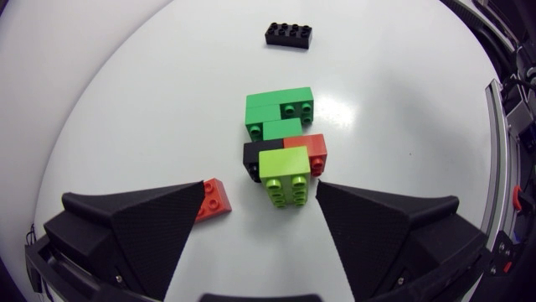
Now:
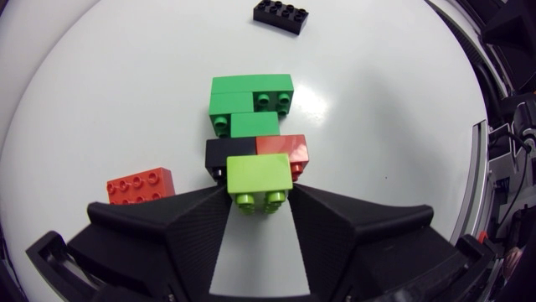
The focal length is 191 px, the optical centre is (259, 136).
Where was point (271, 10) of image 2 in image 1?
[280, 32]
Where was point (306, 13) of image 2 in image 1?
[310, 28]
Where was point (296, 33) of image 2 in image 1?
[306, 47]
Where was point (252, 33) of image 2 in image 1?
[268, 55]
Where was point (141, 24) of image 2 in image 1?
[168, 64]
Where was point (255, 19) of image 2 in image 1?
[268, 43]
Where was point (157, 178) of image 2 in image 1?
[211, 187]
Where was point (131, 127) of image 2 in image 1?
[179, 152]
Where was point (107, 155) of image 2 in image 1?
[159, 179]
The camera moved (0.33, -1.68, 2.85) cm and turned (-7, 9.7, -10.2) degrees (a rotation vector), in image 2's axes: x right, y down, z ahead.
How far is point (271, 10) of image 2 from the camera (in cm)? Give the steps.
Same point in image 1: (280, 32)
Lens distortion: too large to triangulate
Estimated depth ≈ 19.0 cm
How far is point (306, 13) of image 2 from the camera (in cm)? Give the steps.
Same point in image 1: (310, 28)
Lens distortion: too large to triangulate
Estimated depth ≈ 19.7 cm
